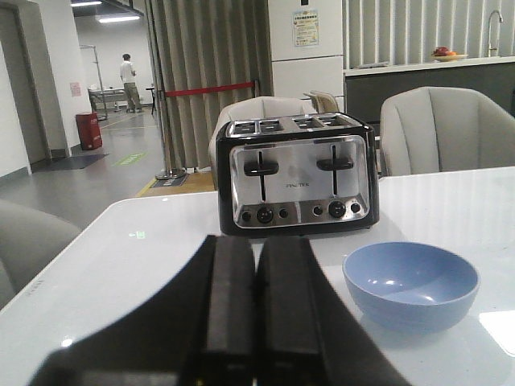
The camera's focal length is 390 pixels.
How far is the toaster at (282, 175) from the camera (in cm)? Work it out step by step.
True size: about 25.4 cm
Edges: (218, 180), (375, 169)
Apparent size = sqrt((375 - 218)^2 + (180 - 169)^2) = 157 px
Distance from the camera = focal length * true size / apparent size = 390 * 25.4 / 157 = 63.1 cm
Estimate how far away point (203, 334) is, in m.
0.07
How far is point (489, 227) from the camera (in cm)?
63.7
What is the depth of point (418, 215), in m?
0.71
